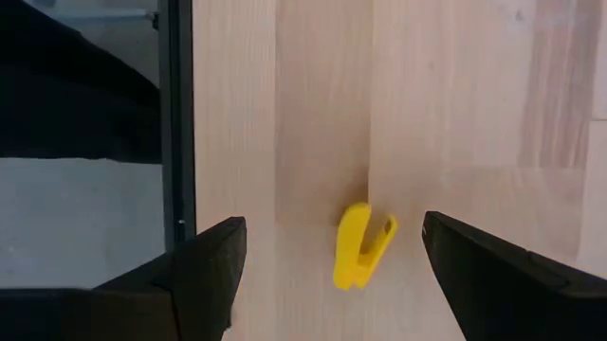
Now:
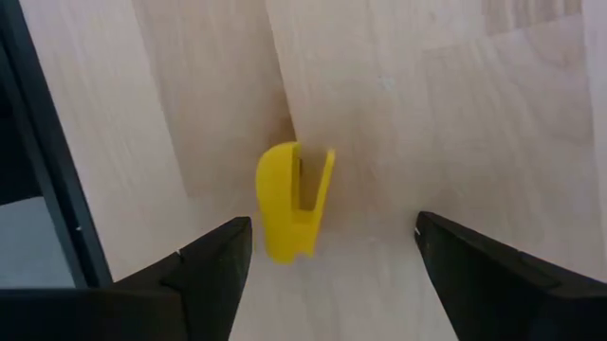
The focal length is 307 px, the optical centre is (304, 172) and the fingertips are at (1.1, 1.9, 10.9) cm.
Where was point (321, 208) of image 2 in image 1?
[379, 258]
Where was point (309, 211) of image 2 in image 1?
[367, 256]
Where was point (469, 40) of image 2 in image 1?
[506, 166]
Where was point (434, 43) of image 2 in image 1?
[482, 162]
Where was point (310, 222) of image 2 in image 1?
[369, 266]
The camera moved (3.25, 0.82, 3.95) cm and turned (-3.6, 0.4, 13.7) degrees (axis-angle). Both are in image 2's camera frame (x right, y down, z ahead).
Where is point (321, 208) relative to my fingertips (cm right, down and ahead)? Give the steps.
Match in image 1: (379, 258)
Lens distortion: small
Without the rotation = (379, 258) rotated by (3.6, -0.4, -13.7) degrees = (391, 218)
Parallax in x = 391 - 321 = 70 px
Pixels from centre = 391 - 304 = 87 px
Depth = (focal length · move right - pixels from centre · move ahead) / parallax = (307 · 3.25 - 87 · 3.95) / 70 = (997.75 - 343.65) / 70 = 654.1 / 70 = 9.3 cm
Right of the camera = (x - centre x) · depth / focal length = (321 - 304) · 9.3 / 307 = 0.5 cm
Down from the camera = (y - centre y) · depth / focal length = (208 - 172) · 9.3 / 307 = 1.1 cm
From the fingertips = (right, down, depth) - fingertips = (0.5, 1.1, 9.3) - (1.1, 1.9, 10.9) = (-0.6, -0.8, -1.6) cm
Would the fingertips close on that exact spot? maybe
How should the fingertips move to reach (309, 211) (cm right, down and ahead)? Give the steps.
Match in image 1: (367, 256)
Lens distortion: small
Without the rotation = (367, 256) rotated by (3.6, -0.4, -13.7) degrees = (380, 219)
Parallax in x = 380 - 309 = 71 px
Pixels from centre = 380 - 304 = 76 px
Depth = (focal length · move right - pixels from centre · move ahead) / parallax = (307 · 3.25 - 76 · 3.95) / 71 = (997.75 - 300.2) / 71 = 697.55 / 71 = 9.8 cm
Right of the camera = (x - centre x) · depth / focal length = (309 - 304) · 9.8 / 307 = 0.2 cm
Down from the camera = (y - centre y) · depth / focal length = (211 - 172) · 9.8 / 307 = 1.2 cm
From the fingertips = (right, down, depth) - fingertips = (0.2, 1.2, 9.8) - (1.1, 1.9, 10.9) = (-0.9, -0.7, -1.1) cm
Would the fingertips close on that exact spot? yes
